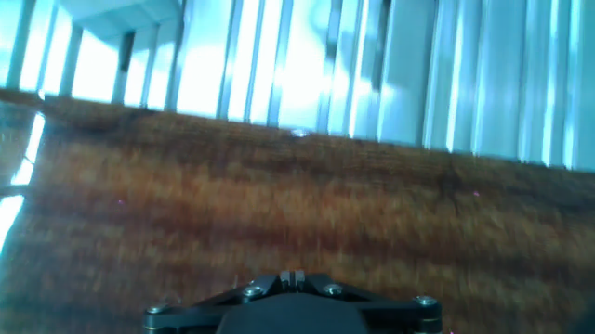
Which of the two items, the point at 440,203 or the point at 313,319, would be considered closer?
the point at 313,319

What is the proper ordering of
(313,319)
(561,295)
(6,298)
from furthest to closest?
(561,295) > (6,298) > (313,319)

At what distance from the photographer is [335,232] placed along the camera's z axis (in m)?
0.322

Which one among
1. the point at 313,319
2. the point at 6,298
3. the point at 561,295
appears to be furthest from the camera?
the point at 561,295

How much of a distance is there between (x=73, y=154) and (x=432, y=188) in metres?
0.274

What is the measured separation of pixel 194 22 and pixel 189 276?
19.6 cm

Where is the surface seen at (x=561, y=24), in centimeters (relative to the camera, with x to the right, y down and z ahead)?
(21.7, -11.5, 34.8)

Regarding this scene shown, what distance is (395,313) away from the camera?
117 millimetres

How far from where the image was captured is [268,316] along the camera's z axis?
4.12 inches

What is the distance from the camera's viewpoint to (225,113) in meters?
0.327

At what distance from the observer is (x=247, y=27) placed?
334 millimetres

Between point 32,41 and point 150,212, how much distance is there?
6.32 inches

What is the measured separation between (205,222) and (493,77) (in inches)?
10.06

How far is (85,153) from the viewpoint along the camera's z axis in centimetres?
31.6

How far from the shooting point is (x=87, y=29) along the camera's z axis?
1.013ft

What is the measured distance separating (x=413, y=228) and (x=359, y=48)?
149mm

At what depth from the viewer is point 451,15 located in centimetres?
34.4

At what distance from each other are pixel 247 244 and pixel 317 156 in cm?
8.6

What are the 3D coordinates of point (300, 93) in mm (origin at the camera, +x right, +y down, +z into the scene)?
(0, -55, 331)

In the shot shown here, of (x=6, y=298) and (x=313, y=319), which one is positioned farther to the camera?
(x=6, y=298)

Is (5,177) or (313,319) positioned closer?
(313,319)

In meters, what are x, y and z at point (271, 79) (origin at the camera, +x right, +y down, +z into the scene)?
(-0.022, -0.066, 0.331)

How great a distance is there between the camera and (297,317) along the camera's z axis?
104 millimetres
